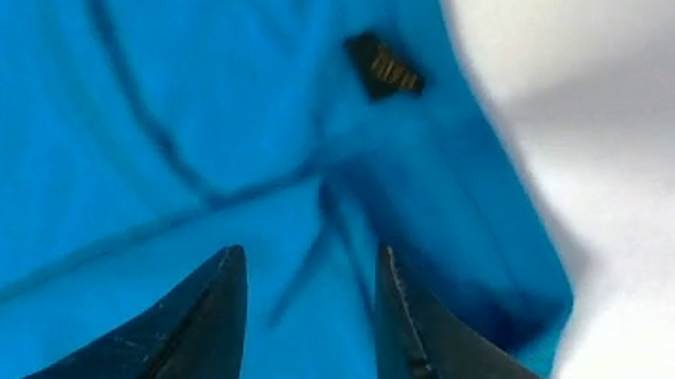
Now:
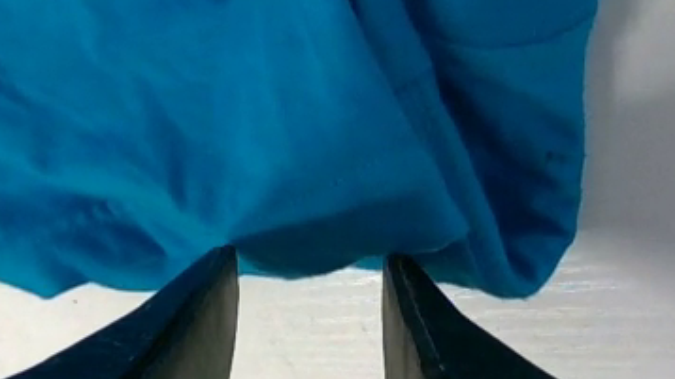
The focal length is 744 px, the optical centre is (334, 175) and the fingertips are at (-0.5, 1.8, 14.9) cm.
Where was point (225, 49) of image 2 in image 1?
[278, 372]
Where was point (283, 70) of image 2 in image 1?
out of view
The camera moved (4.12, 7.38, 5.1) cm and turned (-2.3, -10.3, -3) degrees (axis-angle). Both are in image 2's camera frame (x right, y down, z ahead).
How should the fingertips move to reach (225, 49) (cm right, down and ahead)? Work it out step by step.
In image 1: (278, 372)
Lens distortion: small
Corrected for the turn = (278, 372) rotated by (2.3, 10.3, 3) degrees = (403, 341)
Shift in y = 341 - 49 = 292 px
Pixels from centre = 341 - 175 = 166 px
Depth = (focal length * move down - pixels from centre * move ahead) / shift = (744 * 7.38 - 166 * 5.1) / 292 = (5490.72 - 846.6) / 292 = 4644.12 / 292 = 15.9 cm
Right of the camera = (x - centre x) * depth / focal length = (225 - 334) * 15.9 / 744 = -2.3 cm
Down from the camera = (y - centre y) * depth / focal length = (49 - 175) * 15.9 / 744 = -2.7 cm
From the fingertips = (right, down, depth) - fingertips = (-2.3, -2.7, 15.9) - (-0.5, 1.8, 14.9) = (-1.8, -4.5, 1.0) cm
Would the fingertips close on that exact spot? no
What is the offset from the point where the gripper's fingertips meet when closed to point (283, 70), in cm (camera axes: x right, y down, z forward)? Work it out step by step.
In image 1: out of view, so can't triangulate
Depth by eye ~ 14.2 cm
Right of the camera = (x - centre x) * depth / focal length = (283 - 334) * 14.2 / 744 = -1.0 cm
Down from the camera = (y - centre y) * depth / focal length = (70 - 175) * 14.2 / 744 = -2.0 cm
From the fingertips = (right, down, depth) - fingertips = (-1.0, -2.0, 14.2) - (-0.5, 1.8, 14.9) = (-0.5, -3.8, -0.7) cm
Would the fingertips close on that exact spot? no
